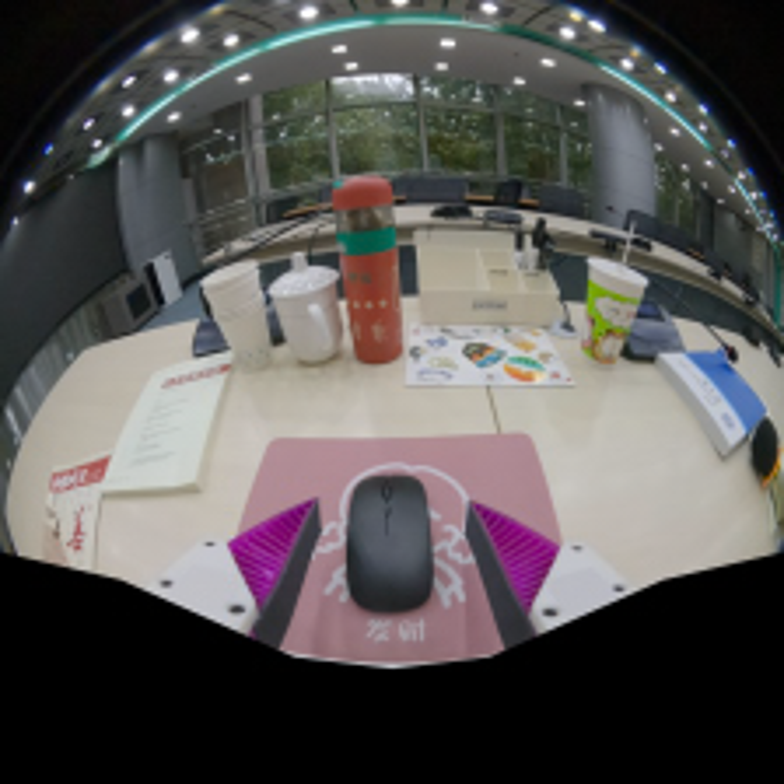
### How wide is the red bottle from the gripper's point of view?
Somewhere near 58 millimetres.

